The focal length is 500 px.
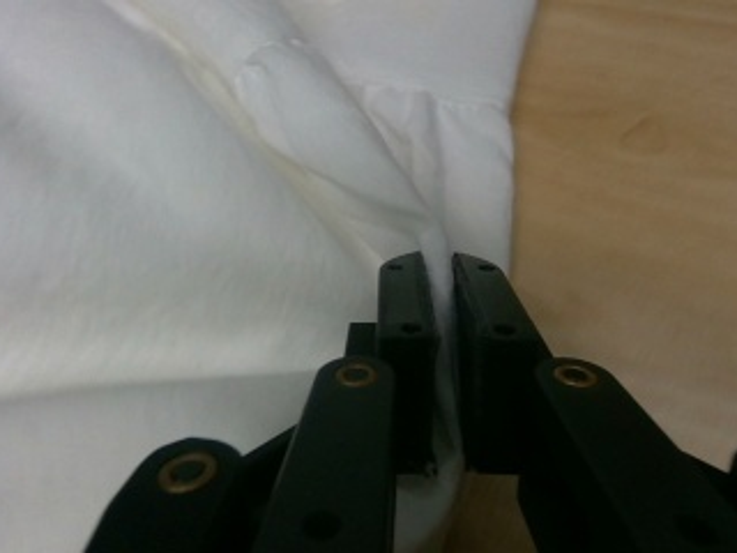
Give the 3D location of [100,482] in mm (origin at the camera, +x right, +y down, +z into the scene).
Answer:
(-46, 35, 87)

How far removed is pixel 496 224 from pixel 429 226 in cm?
1.7

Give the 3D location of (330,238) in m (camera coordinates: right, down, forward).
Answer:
(-0.008, -0.008, 0.104)

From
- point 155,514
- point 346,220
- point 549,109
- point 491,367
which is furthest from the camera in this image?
point 549,109

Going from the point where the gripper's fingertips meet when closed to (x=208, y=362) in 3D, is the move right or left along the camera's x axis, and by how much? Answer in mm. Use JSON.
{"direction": "left", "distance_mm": 43}

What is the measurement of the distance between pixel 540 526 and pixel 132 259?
0.298ft

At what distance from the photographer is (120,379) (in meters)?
0.095

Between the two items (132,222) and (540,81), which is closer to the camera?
(132,222)

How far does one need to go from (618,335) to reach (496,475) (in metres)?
0.050

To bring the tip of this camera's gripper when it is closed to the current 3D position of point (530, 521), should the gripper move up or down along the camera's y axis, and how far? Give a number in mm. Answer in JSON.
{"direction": "down", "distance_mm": 29}

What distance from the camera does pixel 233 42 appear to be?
152mm

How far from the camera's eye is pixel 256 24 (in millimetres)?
157

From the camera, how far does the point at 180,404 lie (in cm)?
9.2

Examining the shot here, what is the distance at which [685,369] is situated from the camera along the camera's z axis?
10.4 cm

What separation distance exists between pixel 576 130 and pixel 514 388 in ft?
0.309

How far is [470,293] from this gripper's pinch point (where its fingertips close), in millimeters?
28

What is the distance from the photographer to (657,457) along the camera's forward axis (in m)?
0.053

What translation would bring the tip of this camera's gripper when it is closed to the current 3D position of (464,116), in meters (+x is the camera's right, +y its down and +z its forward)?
(0.012, -0.048, 0.017)

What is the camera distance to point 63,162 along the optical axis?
129 millimetres

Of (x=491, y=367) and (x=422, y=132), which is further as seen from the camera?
(x=422, y=132)

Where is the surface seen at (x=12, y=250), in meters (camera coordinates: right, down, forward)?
(-0.076, -0.006, 0.109)

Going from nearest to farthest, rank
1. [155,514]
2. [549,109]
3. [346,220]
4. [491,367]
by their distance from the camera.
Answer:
[155,514]
[491,367]
[346,220]
[549,109]

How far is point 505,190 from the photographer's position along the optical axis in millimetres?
116

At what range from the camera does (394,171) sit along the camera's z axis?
10.8 cm

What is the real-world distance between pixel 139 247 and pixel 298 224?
34 mm

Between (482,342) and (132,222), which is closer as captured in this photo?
(482,342)

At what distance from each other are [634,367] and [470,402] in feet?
0.160
